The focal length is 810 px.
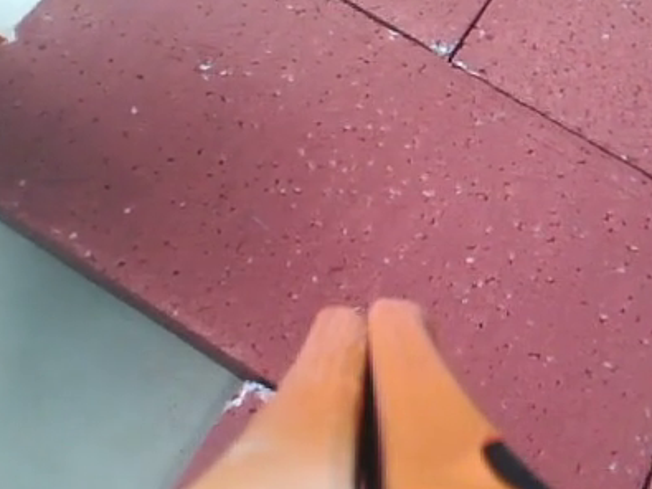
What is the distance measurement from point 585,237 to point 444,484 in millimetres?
192

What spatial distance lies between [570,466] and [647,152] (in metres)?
0.102

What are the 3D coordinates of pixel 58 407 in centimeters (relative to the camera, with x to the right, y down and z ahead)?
(-8.7, 5.3, 28.4)

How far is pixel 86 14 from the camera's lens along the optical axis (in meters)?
0.271

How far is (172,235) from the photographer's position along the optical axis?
0.249m

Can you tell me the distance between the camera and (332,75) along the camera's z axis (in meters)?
0.267

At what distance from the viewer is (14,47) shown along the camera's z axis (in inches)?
10.49

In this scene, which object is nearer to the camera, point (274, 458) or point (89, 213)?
point (274, 458)

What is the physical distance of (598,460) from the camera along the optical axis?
234 millimetres

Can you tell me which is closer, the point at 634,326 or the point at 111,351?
the point at 634,326

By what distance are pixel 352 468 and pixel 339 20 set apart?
216 millimetres

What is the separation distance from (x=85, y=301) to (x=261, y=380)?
8.7 centimetres

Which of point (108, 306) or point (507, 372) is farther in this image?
point (108, 306)

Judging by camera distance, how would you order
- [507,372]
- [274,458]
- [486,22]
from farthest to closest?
[486,22] > [507,372] > [274,458]

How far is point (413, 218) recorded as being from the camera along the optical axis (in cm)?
25.3

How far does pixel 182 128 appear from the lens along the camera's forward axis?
26.0 cm

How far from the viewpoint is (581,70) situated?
0.880 ft

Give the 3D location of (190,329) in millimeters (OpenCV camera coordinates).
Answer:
(-39, 24, 244)

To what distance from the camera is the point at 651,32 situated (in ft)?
0.897

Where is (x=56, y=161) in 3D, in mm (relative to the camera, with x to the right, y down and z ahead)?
(-82, -26, 255)

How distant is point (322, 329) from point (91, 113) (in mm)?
178

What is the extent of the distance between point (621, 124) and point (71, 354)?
20.0 cm

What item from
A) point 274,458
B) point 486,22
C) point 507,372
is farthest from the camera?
point 486,22
